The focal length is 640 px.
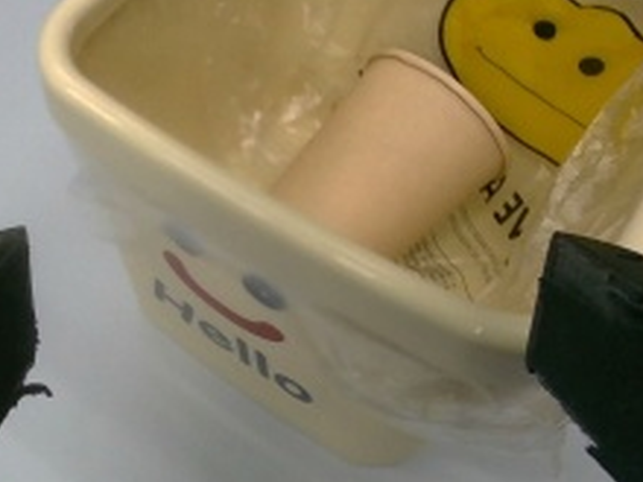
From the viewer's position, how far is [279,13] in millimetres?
263

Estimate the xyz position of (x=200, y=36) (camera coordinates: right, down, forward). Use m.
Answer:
(-0.043, -0.073, 0.222)

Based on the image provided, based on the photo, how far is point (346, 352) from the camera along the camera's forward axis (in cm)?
16.0

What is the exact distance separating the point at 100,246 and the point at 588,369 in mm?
245

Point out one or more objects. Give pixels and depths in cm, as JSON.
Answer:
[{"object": "cream square bin", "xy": [244, 325], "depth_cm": 19.9}, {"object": "tan paper cup", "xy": [396, 156], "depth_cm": 24.1}, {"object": "yellow smiley", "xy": [536, 48], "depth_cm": 25.0}]

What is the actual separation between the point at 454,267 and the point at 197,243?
6.04 inches

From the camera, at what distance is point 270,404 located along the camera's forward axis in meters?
0.249

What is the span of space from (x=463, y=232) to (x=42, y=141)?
21.5 centimetres

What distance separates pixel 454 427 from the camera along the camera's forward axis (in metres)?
0.166

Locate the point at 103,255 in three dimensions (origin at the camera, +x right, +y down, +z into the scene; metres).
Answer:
(-0.102, 0.007, 0.287)

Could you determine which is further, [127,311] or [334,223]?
[127,311]

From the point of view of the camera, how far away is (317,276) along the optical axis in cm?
13.9

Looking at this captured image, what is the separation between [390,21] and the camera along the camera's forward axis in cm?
27.3

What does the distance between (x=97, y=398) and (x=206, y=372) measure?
46 millimetres

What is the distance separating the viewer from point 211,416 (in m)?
0.256

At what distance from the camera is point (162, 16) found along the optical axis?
19.7 centimetres

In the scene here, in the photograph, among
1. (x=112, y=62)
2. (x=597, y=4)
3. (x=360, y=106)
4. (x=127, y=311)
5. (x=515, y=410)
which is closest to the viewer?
(x=515, y=410)

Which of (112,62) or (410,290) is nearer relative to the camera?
(410,290)
